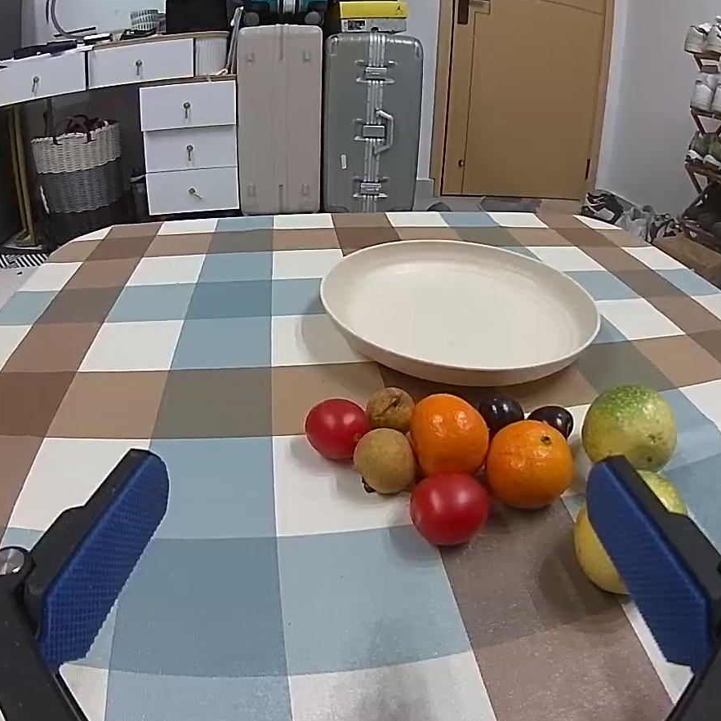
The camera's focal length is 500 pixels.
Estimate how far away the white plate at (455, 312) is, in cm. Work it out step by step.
Physical size ≈ 21.3 cm
Edge pixels: (320, 293), (597, 333)
Apparent size = √((597 - 320)² + (333 - 293)²) = 280 px
Distance = focal length · physical size / apparent size = 500 · 21.3 / 280 = 38.0 cm
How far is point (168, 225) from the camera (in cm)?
59.6
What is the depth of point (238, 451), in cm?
26.2
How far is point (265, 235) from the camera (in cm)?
56.5
